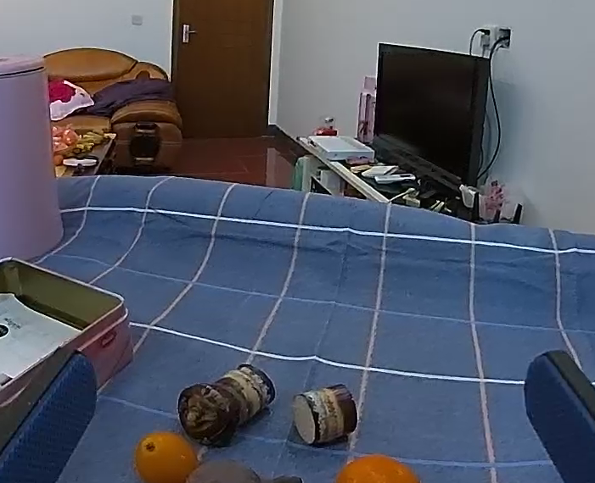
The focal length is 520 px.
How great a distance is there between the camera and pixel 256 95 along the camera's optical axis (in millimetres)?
4524

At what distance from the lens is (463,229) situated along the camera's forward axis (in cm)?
51.3

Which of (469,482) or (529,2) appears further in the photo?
(529,2)

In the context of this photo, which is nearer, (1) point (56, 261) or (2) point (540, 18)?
(1) point (56, 261)

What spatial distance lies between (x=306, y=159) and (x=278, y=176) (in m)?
0.92

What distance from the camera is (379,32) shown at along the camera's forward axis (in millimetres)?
2544

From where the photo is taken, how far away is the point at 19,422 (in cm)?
7.9

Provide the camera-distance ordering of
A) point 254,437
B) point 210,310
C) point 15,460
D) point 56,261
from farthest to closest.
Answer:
point 56,261 > point 210,310 > point 254,437 > point 15,460

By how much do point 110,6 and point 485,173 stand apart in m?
3.47

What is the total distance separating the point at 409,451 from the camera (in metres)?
0.31

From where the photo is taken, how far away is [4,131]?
465 millimetres

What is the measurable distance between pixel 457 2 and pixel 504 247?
172.0cm

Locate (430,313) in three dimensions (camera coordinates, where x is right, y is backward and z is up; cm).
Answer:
(12.2, -46.7, -6.7)

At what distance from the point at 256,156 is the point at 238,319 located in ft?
11.99

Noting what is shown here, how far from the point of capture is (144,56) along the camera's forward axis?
406.2 centimetres

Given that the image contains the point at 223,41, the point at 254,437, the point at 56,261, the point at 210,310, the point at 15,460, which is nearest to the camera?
the point at 15,460

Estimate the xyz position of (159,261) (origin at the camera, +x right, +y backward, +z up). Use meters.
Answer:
(-0.144, -0.531, -0.022)

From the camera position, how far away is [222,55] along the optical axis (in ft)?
14.10

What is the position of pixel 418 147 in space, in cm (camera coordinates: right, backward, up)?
(48.1, -200.7, 37.2)

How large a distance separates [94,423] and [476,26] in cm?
190.2

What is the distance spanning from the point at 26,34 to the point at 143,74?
1146mm

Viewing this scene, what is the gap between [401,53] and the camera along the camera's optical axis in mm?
2031

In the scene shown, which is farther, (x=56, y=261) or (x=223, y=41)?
(x=223, y=41)
